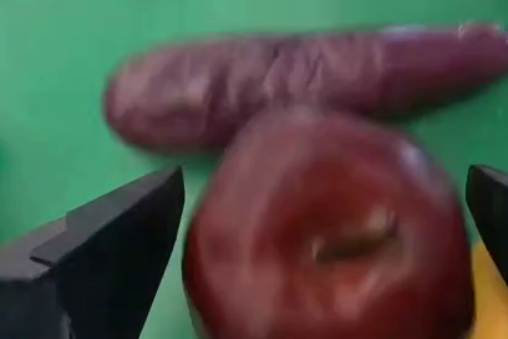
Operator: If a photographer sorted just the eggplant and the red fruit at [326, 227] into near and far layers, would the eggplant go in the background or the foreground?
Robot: The background
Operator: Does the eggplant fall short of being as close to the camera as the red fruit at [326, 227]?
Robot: Yes
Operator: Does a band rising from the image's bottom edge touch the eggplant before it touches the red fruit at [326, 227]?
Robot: No
